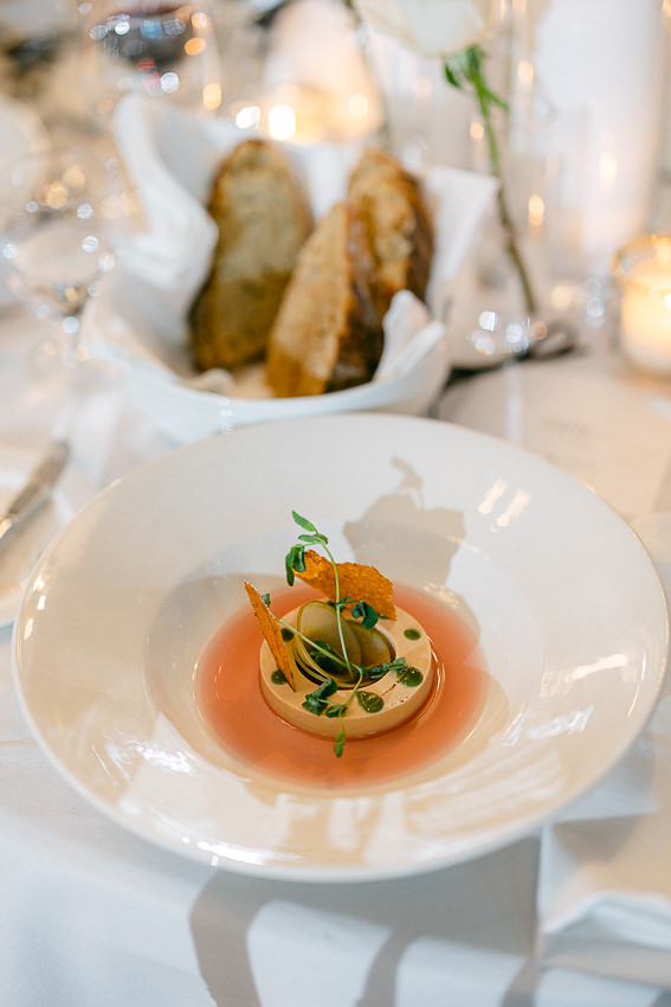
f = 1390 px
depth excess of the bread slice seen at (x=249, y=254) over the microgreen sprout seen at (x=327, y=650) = 0.232 meters
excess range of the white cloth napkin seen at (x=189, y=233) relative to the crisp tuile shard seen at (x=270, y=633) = 0.217 meters
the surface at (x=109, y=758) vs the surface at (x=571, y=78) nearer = The surface at (x=109, y=758)
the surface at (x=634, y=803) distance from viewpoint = 0.518 meters
